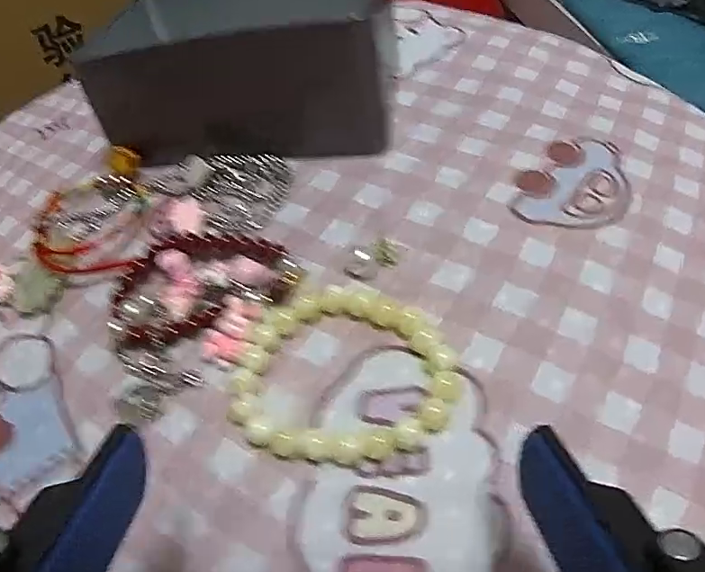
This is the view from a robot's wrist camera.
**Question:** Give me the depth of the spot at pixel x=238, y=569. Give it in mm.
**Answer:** Around 139 mm.

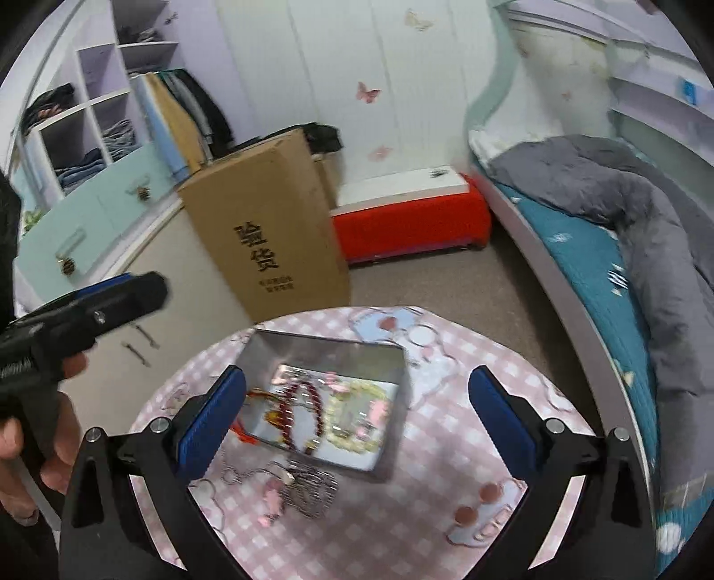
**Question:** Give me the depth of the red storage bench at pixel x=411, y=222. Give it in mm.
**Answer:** Around 1283 mm.

